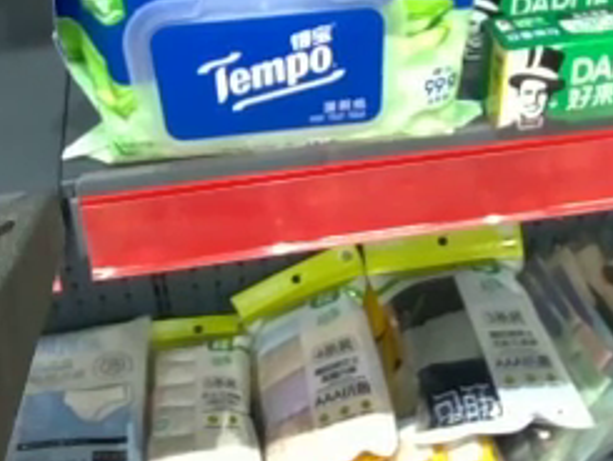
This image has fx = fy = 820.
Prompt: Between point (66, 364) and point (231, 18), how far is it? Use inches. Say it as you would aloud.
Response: twenty-one inches

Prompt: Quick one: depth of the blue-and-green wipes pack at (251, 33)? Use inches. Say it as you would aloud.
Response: eleven inches

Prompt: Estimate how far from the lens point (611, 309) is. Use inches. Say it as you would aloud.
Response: twenty-eight inches

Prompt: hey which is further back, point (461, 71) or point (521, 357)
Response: point (521, 357)

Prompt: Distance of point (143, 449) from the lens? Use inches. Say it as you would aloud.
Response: twenty-seven inches

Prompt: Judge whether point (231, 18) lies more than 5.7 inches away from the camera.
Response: yep

